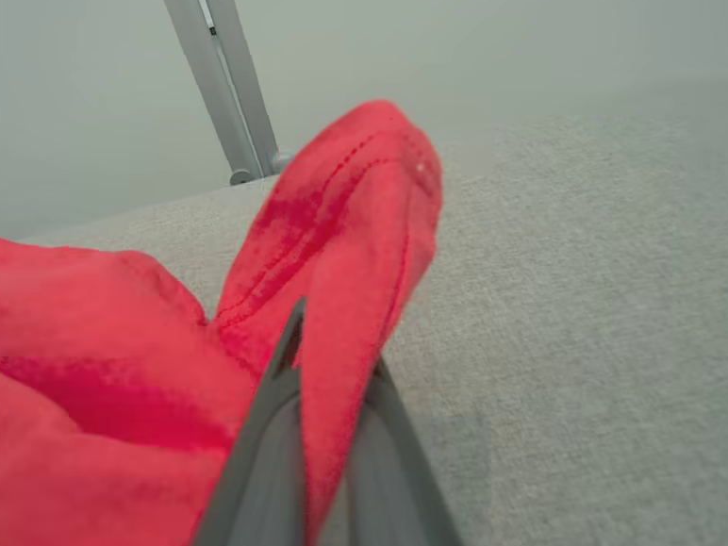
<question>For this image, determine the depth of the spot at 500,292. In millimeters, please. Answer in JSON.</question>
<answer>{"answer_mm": 201}</answer>
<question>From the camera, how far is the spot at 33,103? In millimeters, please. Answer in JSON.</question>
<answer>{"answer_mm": 526}</answer>
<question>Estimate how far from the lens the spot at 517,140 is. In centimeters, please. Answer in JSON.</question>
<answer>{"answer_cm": 30.8}</answer>
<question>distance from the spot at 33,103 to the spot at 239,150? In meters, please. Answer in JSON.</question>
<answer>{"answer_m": 0.260}</answer>
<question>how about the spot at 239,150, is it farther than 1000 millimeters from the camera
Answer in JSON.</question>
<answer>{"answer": false}</answer>
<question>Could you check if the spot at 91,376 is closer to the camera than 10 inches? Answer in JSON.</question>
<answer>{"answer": true}</answer>
